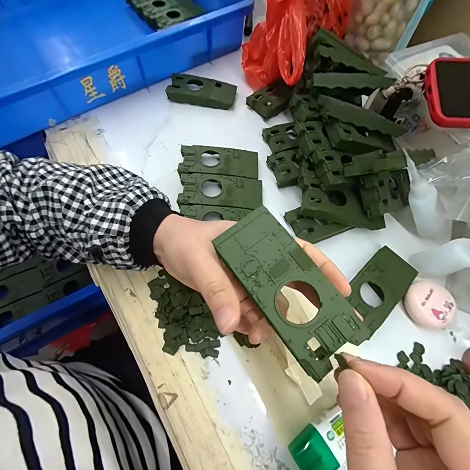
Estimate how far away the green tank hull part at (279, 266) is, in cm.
15.8
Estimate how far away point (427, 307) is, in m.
0.26
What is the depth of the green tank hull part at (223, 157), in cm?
33.6
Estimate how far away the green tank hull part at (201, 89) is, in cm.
39.6
